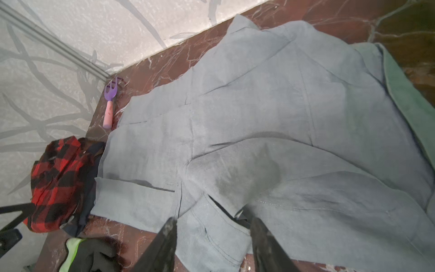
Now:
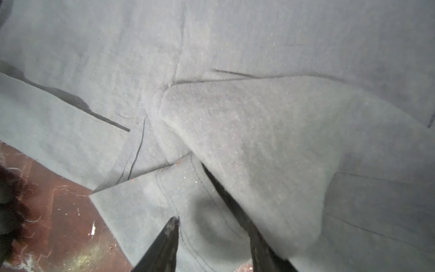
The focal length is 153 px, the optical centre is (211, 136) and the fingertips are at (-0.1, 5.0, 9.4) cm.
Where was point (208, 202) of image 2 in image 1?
[215, 213]
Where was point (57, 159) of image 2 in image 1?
[139, 219]
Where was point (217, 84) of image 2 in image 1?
[210, 154]
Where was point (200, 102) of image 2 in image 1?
[201, 166]
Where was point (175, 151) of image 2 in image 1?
[197, 193]
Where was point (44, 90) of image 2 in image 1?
[129, 181]
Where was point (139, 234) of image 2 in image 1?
[188, 247]
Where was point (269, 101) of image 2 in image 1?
[226, 158]
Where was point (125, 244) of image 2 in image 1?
[182, 257]
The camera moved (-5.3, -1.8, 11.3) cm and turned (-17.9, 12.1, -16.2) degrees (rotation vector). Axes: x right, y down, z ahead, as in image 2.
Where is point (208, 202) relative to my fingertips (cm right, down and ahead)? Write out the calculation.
In image 1: (215, 213)
Lens distortion: small, but non-square pixels can throw off triangulation
Depth by eye ≈ 11.0 cm
Right of the camera ≈ -0.2 cm
Down from the camera ≈ 4.4 cm
Offset = (right, down, depth) − fingertips = (-0.2, 4.4, 11.0) − (-0.1, 5.0, 9.4) = (-0.1, -0.6, 1.6) cm
Would the fingertips close on that exact spot? no
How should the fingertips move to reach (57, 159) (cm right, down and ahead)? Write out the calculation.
In image 1: (139, 219)
Lens distortion: small
With the camera's turn undone = (139, 219) rotated by (17.9, -12.1, 16.2) degrees = (89, 144)
Disparity in x = 89 − 57 = 32 px
Pixels from centre = 89 − 211 = -122 px
Depth = (focal length × move right − pixels from centre × move ahead) ÷ disparity = (153 × (-5.3) − (-122) × 11.3) ÷ 32 = (-810.9 − (-1378.6)) ÷ 32 = 567.7 ÷ 32 = 17.7 cm
Right of the camera ≈ -17.8 cm
Down from the camera ≈ 2.4 cm
Offset = (right, down, depth) − fingertips = (-17.8, 2.4, 17.7) − (-0.1, 5.0, 9.4) = (-17.7, -2.6, 8.3) cm
Would the fingertips close on that exact spot? no
